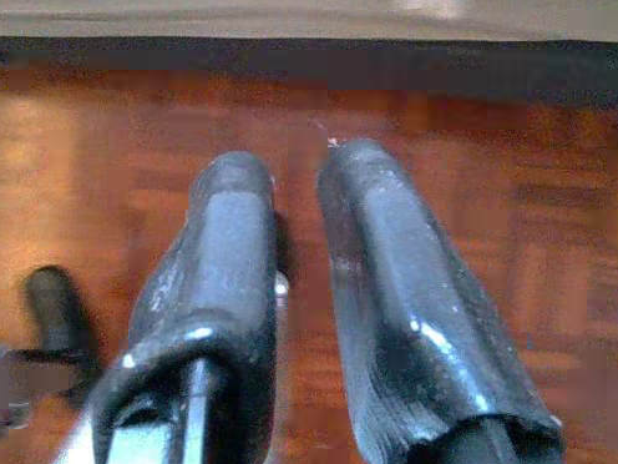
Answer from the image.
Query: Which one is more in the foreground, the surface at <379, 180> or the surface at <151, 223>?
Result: The surface at <379, 180>.
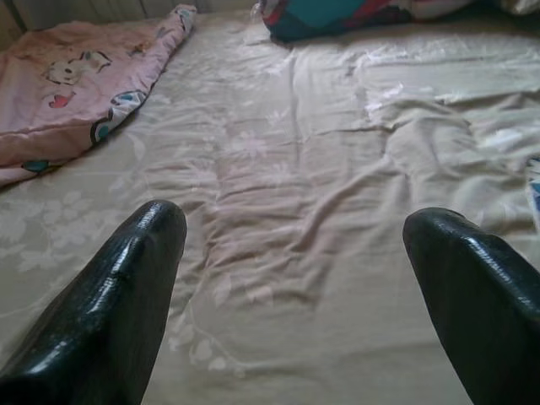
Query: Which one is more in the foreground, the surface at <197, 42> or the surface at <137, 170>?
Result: The surface at <137, 170>.
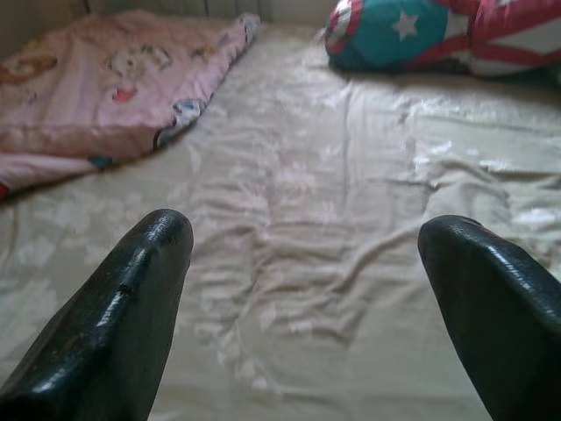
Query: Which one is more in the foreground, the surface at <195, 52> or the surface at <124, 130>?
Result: The surface at <124, 130>.
